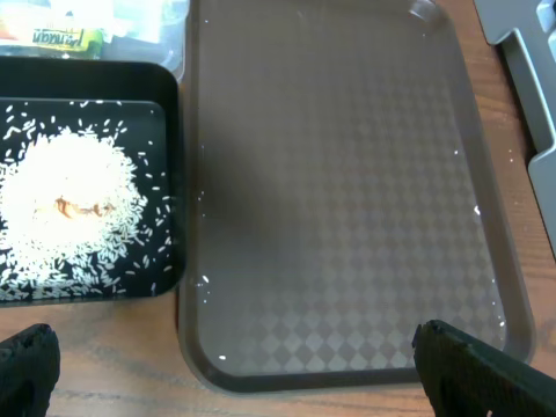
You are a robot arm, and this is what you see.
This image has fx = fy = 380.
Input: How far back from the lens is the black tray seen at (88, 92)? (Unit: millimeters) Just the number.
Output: 318
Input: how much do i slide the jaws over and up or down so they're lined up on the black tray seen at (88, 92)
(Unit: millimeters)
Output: left: 124, up: 22
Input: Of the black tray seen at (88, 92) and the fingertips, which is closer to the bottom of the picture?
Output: the fingertips
